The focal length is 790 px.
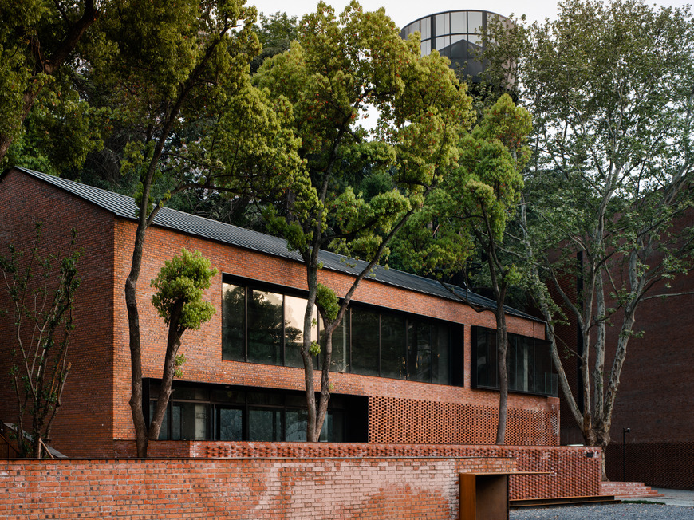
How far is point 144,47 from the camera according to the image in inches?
563

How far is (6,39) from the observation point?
12876 mm

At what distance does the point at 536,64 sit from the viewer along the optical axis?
28.7m

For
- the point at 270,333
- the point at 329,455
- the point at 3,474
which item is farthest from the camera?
the point at 270,333

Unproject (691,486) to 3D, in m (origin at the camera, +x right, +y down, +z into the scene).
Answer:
(13.74, 9.06, 31.40)

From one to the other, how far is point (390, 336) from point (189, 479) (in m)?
15.7

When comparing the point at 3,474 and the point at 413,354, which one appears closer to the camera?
the point at 3,474

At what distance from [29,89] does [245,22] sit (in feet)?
14.2

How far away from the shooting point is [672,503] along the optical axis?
79.2 feet

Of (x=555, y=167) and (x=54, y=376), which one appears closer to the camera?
(x=54, y=376)

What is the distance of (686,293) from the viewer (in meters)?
30.0

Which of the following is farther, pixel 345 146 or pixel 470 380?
pixel 470 380

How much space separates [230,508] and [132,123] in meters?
9.25

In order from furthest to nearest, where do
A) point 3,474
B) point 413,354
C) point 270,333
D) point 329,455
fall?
point 413,354, point 270,333, point 329,455, point 3,474

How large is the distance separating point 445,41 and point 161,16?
26735 millimetres

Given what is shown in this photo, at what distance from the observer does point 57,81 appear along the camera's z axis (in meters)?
14.3

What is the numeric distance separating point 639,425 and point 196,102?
1032 inches

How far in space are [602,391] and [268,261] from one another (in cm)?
1437

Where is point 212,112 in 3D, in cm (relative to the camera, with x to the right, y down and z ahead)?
(-274, -302, 1612)

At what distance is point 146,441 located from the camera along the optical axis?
14.3 m

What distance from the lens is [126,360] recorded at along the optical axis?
1774 centimetres

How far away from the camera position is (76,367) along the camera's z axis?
18.3m

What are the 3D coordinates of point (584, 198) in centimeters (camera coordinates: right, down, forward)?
(842, -216, 2808)
